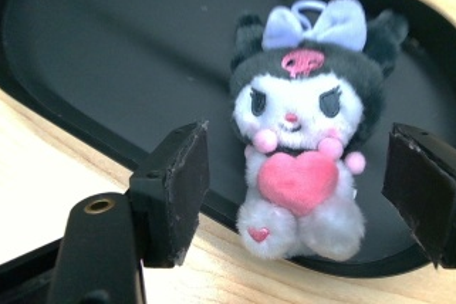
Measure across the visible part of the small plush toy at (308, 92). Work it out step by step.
Physical span ≈ 11.6 cm
Edge pixels: (273, 258), (328, 2)
Span in the image = √((328 − 273)² + (258 − 2)²) = 262 px
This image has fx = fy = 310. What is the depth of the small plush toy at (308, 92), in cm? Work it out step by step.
Depth = focal length × physical span ÷ span in the image = 310 × 11.6 ÷ 262 = 13.7 cm
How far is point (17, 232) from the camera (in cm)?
15.7
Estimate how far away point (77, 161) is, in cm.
16.8
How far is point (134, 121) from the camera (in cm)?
17.3
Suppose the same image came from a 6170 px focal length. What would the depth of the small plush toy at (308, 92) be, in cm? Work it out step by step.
Depth = focal length × physical span ÷ span in the image = 6170 × 11.6 ÷ 262 = 273.2 cm
